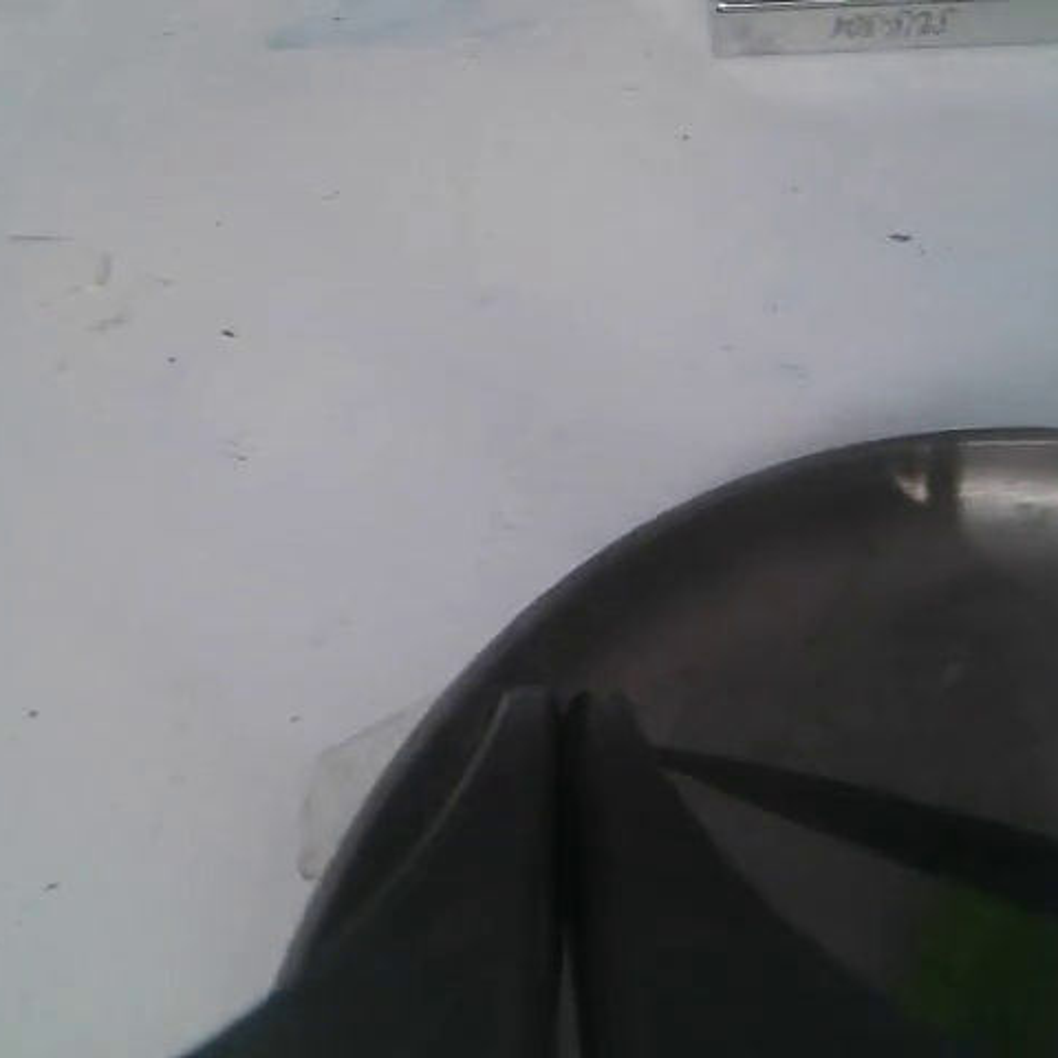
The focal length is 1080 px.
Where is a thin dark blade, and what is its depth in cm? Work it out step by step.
Location: (904, 834)
Edges: (944, 877), (965, 814)
Apparent size = sqrt((965 - 944)^2 + (877 - 814)^2) = 66 px
Actual size ≈ 1.2 cm
Distance = focal length * actual size / apparent size = 1080 * 1.2 / 66 = 19.6 cm
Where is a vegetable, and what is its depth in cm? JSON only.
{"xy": [992, 970], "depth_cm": 18.2}
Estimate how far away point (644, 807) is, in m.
0.09
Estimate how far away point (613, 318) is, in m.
0.27
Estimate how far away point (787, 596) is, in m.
0.22
